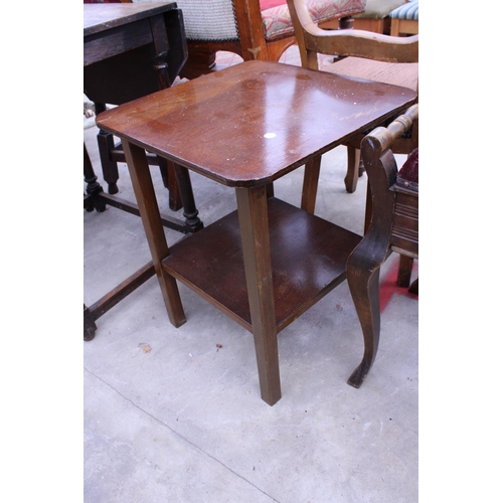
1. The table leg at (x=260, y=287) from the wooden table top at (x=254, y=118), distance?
40 cm
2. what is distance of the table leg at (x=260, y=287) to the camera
159 cm
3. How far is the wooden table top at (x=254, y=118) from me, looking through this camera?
162 cm
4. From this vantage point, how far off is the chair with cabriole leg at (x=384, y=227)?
154 cm
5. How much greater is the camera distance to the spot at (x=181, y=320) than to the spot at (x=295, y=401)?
30 cm
